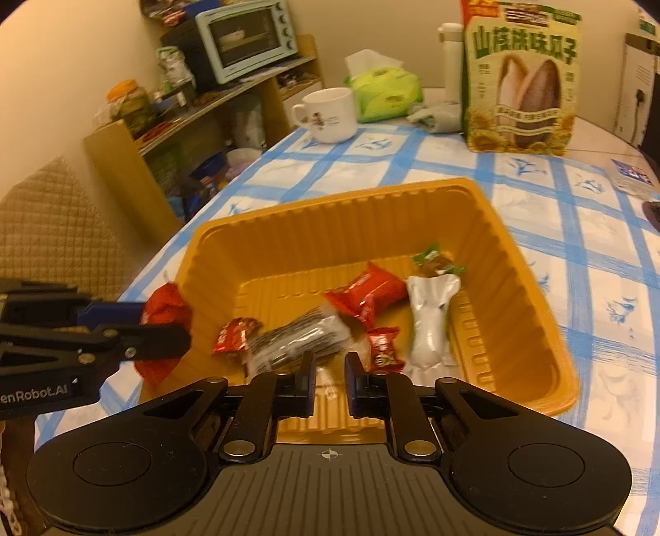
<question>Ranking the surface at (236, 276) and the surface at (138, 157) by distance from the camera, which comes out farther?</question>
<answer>surface at (138, 157)</answer>
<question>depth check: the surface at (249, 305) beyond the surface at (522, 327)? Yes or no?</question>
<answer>yes</answer>
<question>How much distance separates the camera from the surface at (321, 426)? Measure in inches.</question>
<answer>8.1</answer>
